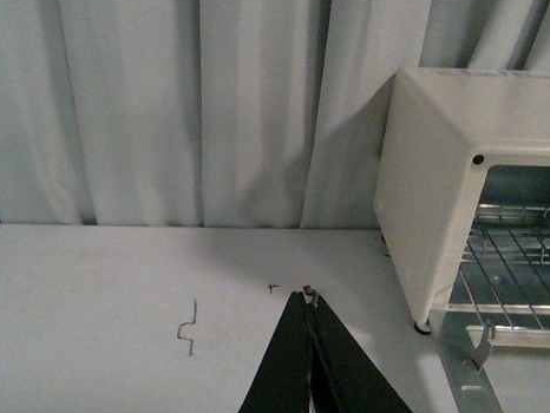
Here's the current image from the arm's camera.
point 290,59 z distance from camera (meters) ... 0.471
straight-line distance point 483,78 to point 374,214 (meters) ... 0.183
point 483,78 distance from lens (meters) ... 0.455
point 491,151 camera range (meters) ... 0.333
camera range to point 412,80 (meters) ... 0.441
